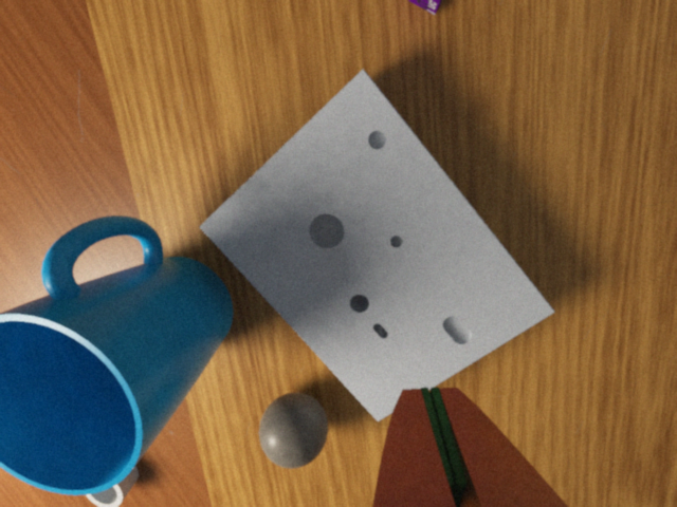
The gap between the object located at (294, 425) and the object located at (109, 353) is 0.046 meters.
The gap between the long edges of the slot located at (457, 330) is 0.010 meters.
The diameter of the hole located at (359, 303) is 0.010 meters.
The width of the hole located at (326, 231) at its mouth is 0.018 meters.
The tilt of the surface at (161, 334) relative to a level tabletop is 87 deg.
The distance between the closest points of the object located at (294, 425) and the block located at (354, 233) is 0.027 meters.
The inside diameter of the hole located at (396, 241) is 0.006 meters.
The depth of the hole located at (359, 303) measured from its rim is 0.013 meters.
